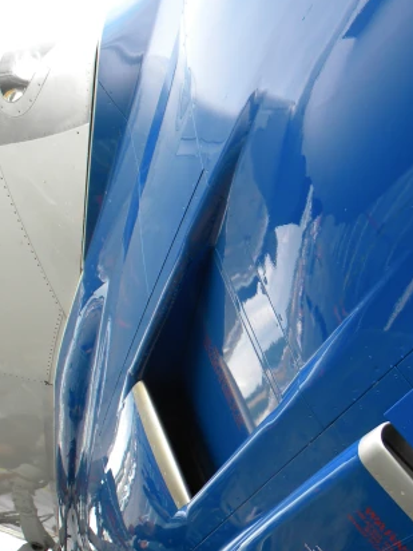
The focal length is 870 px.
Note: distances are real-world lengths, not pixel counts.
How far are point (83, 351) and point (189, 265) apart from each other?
1.40 m

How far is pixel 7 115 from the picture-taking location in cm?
433

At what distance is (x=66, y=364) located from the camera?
15.8 ft

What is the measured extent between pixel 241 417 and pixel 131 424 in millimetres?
804

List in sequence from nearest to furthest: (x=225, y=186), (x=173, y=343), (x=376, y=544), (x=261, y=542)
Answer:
(x=376, y=544) → (x=261, y=542) → (x=225, y=186) → (x=173, y=343)

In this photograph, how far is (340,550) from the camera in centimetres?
224

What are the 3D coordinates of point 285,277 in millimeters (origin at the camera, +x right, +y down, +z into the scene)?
(245, 7, 2707)

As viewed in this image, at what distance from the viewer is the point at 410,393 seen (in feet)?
6.54

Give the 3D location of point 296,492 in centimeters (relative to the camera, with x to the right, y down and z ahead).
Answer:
(26, 62, 244)

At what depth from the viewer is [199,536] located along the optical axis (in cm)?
330

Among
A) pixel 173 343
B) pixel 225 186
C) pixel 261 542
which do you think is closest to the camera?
pixel 261 542

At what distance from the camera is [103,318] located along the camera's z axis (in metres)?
4.20

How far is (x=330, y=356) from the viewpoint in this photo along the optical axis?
7.88ft

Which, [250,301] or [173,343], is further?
[173,343]

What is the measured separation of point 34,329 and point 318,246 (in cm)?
284

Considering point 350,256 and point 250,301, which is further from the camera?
point 250,301

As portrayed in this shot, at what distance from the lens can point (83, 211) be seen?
4356 millimetres

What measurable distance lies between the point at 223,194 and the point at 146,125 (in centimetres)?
81

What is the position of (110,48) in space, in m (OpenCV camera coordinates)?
(-0.43, -1.02, 4.07)

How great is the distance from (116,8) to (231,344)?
1.81 metres

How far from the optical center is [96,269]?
4.24 meters

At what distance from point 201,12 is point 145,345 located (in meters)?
1.33

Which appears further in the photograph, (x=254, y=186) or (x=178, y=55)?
(x=178, y=55)
